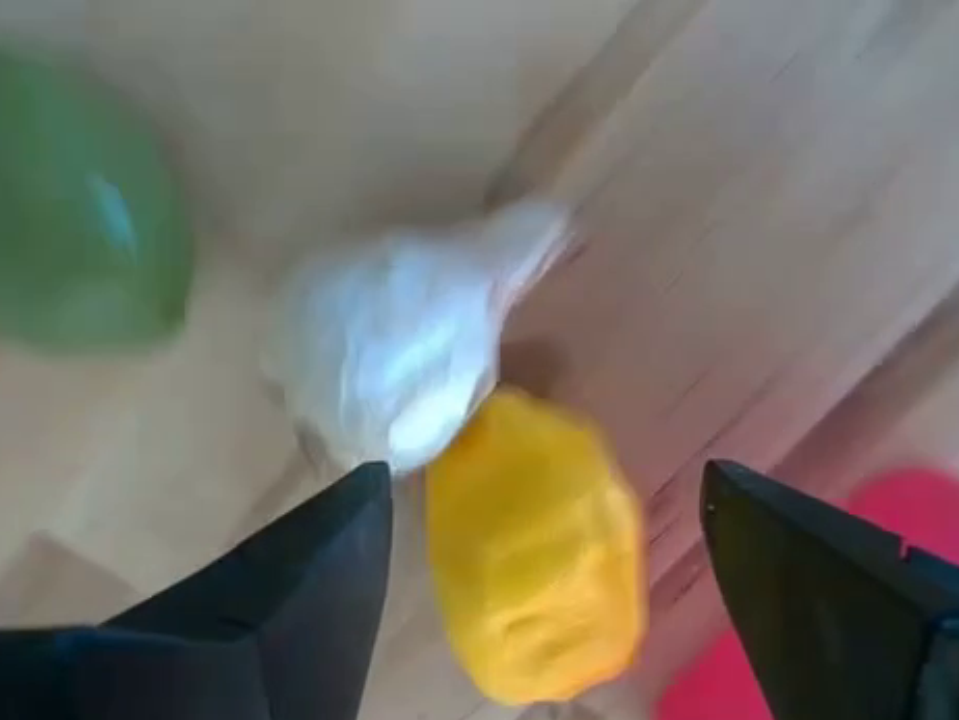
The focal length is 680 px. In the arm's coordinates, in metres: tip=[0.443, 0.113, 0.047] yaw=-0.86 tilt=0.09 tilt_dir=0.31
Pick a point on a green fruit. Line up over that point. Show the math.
Green fruit: pixel (7, 200)
Spot straight below the gripper: (554, 461)
Offset right in the picture ≈ -0.084 m
Offset up in the picture ≈ 0.046 m
Picture right, in the arm's axes = (cos(yaw), sin(yaw)) = (cos(-0.86), sin(-0.86)) = (0.652, -0.758)
Picture up, in the arm's axes = (-sin(yaw), cos(yaw)) = (0.758, 0.652)
Move = offset right · picture right + offset up · picture up = -0.084 · (0.652, -0.758) + 0.046 · (0.758, 0.652) = (-0.020, 0.094) m
Target = tip + move = (0.443, 0.113) + (-0.020, 0.094) = (0.423, 0.207) m
Distance to move = √((-0.020)² + 0.094²) = 0.096 m
Lined up before moving (within 0.02 m)? 0.096 ≥ 0.02, so no
